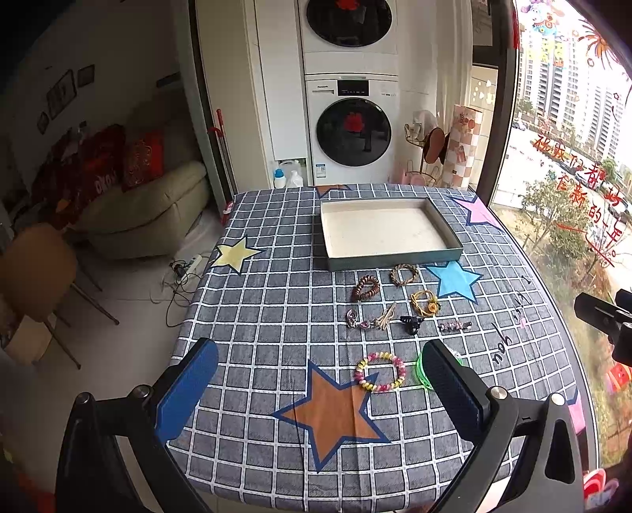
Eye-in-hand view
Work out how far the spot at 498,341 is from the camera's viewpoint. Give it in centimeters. About 32.9 cm
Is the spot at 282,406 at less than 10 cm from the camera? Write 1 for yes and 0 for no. 0
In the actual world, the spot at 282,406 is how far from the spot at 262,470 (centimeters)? About 10.1 cm
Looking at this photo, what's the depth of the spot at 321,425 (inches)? About 11.0 in
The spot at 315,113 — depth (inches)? About 52.4 in
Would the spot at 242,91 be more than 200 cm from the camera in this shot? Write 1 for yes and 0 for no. 0
